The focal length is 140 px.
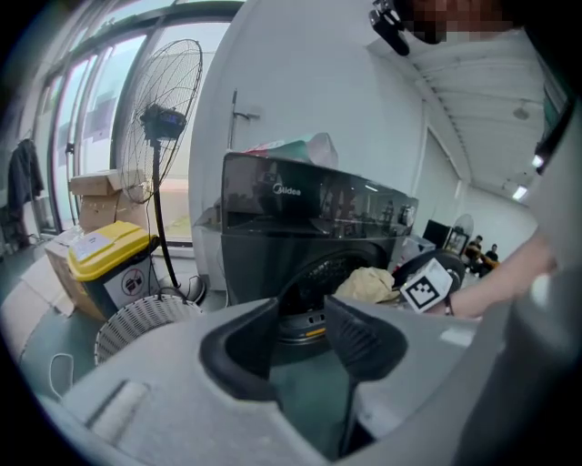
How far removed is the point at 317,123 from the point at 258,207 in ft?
3.286

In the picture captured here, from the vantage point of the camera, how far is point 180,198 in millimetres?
1040

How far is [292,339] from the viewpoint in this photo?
1.444 ft

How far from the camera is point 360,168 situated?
1.102m

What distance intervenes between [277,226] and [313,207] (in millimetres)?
71

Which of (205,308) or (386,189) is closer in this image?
(386,189)

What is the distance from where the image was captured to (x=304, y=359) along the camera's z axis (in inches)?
18.92

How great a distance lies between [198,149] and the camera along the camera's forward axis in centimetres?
66.8

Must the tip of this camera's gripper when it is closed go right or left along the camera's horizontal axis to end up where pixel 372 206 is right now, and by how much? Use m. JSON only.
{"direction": "right", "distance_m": 0.165}

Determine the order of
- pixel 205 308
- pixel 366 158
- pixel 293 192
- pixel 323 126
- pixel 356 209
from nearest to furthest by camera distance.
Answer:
pixel 293 192 < pixel 356 209 < pixel 205 308 < pixel 323 126 < pixel 366 158

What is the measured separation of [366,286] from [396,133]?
1.646 m

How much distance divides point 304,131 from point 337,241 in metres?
0.916

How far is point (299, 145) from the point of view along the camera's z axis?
224 millimetres

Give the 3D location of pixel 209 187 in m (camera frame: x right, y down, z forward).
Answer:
(-0.559, -0.285, 0.779)

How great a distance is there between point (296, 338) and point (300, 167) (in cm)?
55.9

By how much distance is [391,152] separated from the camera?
1140 mm

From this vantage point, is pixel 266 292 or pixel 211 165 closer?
pixel 266 292

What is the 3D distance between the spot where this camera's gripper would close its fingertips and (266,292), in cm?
20.4

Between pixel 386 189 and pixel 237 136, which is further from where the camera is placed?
pixel 237 136

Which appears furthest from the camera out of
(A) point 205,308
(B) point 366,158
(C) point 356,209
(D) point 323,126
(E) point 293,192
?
(B) point 366,158

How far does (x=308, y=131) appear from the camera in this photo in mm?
851

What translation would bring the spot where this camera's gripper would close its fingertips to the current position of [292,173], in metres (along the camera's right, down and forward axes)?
(-0.014, -0.146, 0.099)

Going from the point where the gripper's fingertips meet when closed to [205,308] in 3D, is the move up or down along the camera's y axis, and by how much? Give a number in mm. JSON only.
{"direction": "down", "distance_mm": 438}

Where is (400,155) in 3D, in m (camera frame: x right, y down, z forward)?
(1.159, -0.846, 1.194)

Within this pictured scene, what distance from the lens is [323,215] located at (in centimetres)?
25.1

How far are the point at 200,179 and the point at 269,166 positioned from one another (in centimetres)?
82.2

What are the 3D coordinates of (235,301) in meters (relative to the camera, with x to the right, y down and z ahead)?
(-0.135, 0.156, 0.269)
